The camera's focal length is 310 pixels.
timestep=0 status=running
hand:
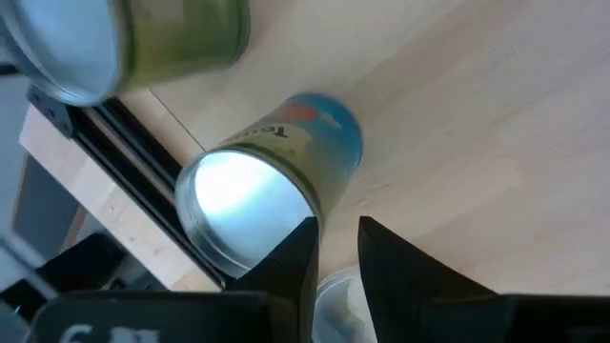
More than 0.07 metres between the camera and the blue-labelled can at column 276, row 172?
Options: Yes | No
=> Yes
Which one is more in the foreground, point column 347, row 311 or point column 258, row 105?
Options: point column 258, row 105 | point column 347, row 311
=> point column 258, row 105
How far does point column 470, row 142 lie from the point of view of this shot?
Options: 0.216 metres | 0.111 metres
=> 0.216 metres
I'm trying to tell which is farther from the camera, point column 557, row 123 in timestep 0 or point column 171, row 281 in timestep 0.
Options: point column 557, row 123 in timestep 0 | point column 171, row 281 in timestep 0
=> point column 171, row 281 in timestep 0
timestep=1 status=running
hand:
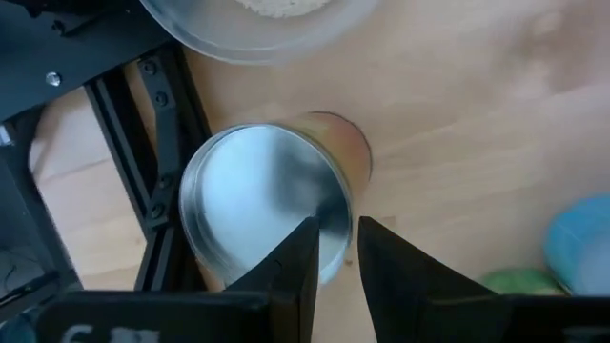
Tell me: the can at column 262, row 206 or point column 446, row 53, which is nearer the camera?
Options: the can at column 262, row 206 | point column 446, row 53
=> the can at column 262, row 206
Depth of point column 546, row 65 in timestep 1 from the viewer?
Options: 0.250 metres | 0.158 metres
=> 0.158 metres
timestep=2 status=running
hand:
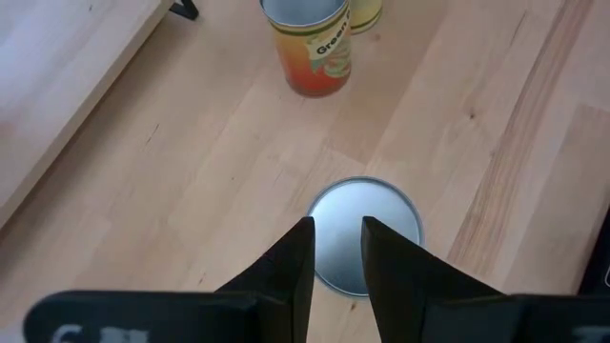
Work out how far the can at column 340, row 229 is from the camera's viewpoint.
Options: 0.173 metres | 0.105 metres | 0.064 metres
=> 0.173 metres
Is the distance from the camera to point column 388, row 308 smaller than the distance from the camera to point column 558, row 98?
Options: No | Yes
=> Yes
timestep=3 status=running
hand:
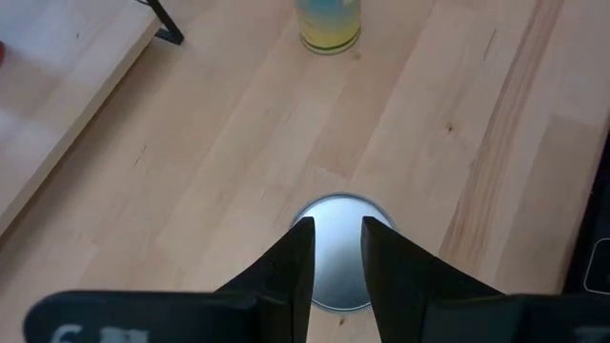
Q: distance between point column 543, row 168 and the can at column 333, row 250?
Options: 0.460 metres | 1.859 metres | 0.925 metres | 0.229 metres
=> 0.229 metres
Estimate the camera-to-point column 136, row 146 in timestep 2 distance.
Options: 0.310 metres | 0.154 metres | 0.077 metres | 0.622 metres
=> 0.310 metres
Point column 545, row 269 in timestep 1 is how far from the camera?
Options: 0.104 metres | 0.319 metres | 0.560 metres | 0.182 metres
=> 0.182 metres
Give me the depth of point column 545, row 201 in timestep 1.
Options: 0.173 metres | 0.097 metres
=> 0.173 metres
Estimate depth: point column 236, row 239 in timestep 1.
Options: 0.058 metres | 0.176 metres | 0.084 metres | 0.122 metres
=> 0.122 metres
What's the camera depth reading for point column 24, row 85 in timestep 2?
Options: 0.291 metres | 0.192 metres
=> 0.291 metres
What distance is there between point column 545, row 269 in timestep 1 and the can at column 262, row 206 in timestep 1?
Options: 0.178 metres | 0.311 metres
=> 0.178 metres
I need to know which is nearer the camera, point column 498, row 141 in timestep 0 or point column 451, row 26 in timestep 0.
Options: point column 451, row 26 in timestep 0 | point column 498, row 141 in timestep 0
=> point column 451, row 26 in timestep 0
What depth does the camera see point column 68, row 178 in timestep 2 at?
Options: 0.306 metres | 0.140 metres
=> 0.306 metres
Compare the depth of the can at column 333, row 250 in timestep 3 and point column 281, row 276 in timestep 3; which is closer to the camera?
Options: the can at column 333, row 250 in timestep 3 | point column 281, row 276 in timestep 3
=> point column 281, row 276 in timestep 3
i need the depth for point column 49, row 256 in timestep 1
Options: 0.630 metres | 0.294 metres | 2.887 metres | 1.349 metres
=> 0.294 metres
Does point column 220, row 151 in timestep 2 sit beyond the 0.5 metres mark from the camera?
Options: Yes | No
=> No
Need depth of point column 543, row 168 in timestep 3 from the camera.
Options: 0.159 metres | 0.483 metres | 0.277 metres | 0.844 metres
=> 0.277 metres
